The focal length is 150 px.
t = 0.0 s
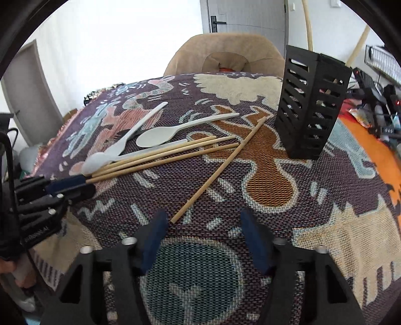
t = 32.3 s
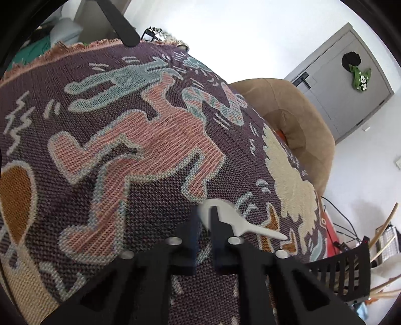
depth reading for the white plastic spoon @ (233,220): 15.0 cm.
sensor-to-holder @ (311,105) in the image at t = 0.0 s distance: 10.8 cm.
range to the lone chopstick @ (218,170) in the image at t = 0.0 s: 15.1 cm.
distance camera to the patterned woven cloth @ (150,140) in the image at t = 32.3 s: 14.6 cm.
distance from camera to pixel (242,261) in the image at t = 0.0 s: 9.9 cm.
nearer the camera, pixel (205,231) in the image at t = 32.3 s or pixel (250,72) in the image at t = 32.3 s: Pixel (205,231) in the image at t = 32.3 s.
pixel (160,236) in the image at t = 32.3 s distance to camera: 10.8 cm.
